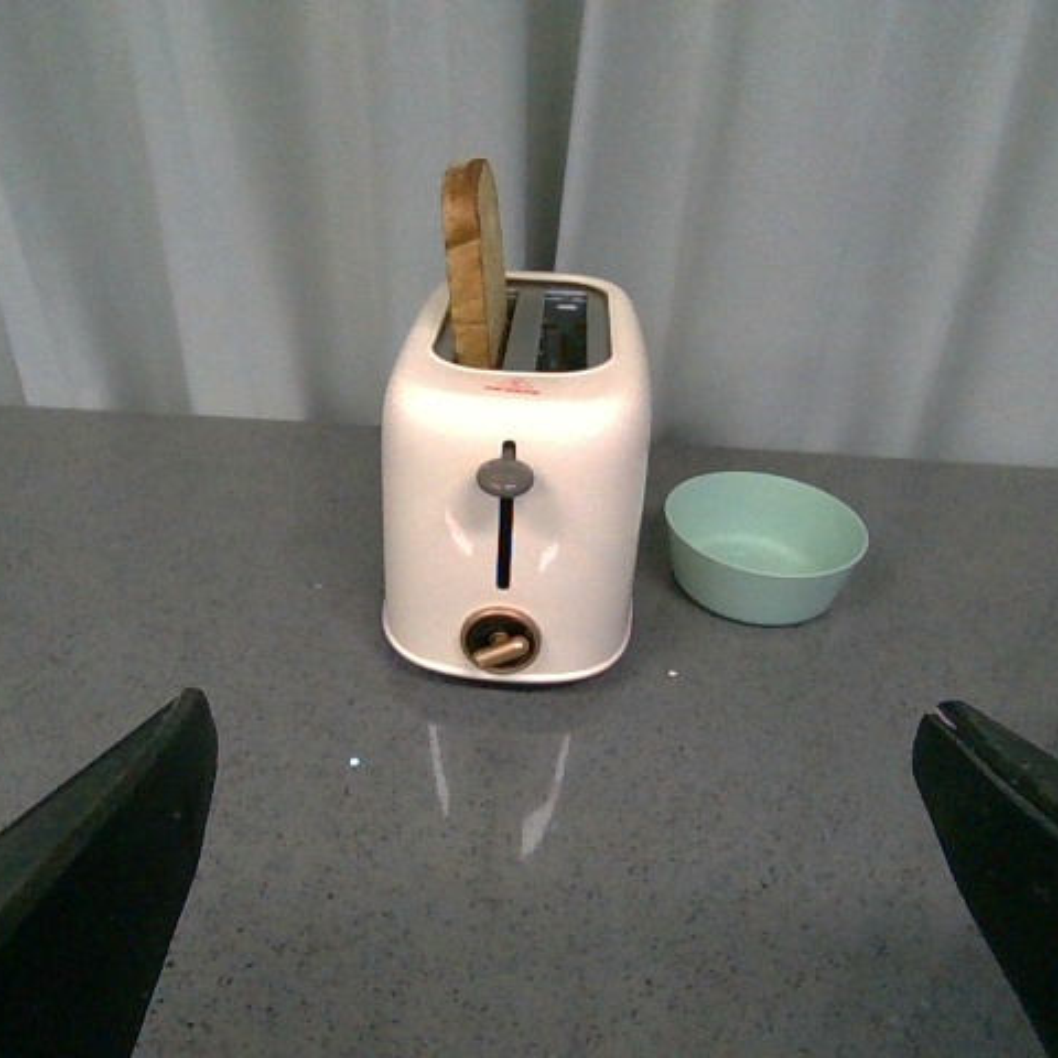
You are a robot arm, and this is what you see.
[INFO] object width the cream plastic two-slot toaster: 0.119 meters
